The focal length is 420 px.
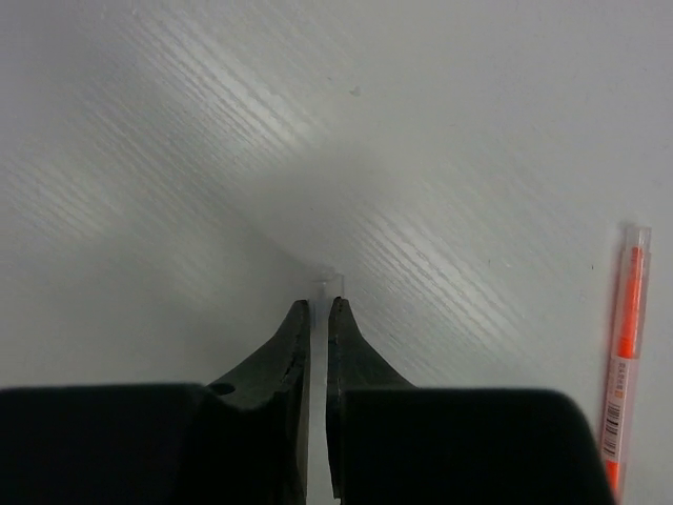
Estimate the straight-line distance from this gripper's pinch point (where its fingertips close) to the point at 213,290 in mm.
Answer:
41

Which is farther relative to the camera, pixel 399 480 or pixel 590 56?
pixel 590 56

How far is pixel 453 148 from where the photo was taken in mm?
151

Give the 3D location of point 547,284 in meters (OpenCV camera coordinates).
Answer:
(0.084, 0.012, 0.166)

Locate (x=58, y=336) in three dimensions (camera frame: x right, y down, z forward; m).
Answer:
(-0.101, 0.029, 0.148)

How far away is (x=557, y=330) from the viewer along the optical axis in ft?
0.559

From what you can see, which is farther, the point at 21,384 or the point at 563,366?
the point at 563,366

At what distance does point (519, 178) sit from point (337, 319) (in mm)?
91

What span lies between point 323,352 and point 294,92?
91 millimetres

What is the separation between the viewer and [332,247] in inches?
6.02

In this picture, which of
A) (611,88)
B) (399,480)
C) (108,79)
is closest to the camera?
(399,480)

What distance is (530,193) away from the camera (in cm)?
15.8

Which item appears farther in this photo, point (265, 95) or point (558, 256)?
point (558, 256)

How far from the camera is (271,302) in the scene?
0.506 ft

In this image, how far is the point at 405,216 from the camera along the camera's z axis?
15.4 cm

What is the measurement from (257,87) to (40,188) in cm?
8.0

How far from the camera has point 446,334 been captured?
0.165 m

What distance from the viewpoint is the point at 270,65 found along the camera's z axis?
0.139 metres

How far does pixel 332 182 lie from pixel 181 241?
0.057 metres

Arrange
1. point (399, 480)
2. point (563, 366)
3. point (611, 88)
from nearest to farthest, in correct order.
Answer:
point (399, 480) < point (611, 88) < point (563, 366)

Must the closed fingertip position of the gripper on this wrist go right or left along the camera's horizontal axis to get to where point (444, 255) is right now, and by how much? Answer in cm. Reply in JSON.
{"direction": "right", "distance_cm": 4.5}

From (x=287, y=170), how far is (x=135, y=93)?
0.182 feet

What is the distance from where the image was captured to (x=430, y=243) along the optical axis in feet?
0.515

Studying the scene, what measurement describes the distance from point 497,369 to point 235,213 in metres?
0.122

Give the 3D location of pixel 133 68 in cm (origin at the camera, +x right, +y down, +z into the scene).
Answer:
(-6.7, -6.1, 13.4)

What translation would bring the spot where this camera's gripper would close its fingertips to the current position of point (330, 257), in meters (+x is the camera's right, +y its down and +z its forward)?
(0.002, -0.019, 0.004)

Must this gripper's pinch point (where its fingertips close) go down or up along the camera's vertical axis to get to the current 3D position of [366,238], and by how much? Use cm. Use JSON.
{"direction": "up", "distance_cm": 2.6}
